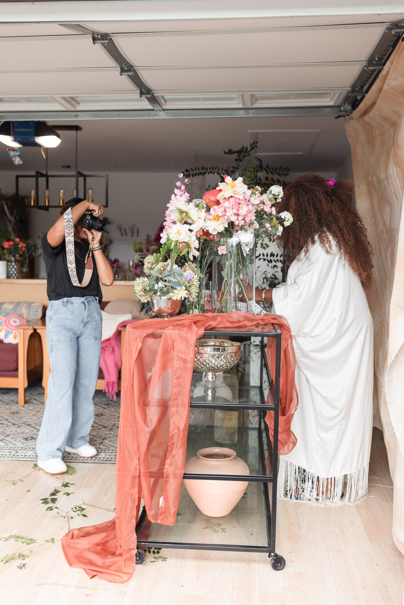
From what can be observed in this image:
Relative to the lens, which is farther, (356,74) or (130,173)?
(130,173)

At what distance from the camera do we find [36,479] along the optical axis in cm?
252

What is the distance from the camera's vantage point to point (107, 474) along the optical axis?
256 cm

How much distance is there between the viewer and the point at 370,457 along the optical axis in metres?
2.85

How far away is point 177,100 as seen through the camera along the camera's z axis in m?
2.62

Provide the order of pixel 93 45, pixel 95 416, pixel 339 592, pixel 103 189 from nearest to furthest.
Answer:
pixel 339 592, pixel 93 45, pixel 95 416, pixel 103 189

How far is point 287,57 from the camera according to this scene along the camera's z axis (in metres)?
2.03

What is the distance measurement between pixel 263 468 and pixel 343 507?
605 millimetres

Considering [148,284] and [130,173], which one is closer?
[148,284]

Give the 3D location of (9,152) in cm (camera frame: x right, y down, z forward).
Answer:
(-199, -154, 497)

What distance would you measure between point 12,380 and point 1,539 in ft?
7.43

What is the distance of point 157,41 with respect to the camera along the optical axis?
1.91 m

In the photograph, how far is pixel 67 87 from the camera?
2.42 m

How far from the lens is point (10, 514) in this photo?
7.02 ft

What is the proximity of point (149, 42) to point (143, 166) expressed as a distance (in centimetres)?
498

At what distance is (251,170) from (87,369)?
1.71 metres

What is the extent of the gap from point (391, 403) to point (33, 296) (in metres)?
4.00

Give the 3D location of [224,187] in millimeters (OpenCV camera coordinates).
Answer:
(84, -428, 1788)

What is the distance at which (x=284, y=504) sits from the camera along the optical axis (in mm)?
2281

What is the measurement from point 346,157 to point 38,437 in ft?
15.5

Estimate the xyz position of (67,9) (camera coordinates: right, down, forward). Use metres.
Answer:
(-0.46, -0.99, 1.63)

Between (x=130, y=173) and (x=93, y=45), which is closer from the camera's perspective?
(x=93, y=45)

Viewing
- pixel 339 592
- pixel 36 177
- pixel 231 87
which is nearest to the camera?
pixel 339 592
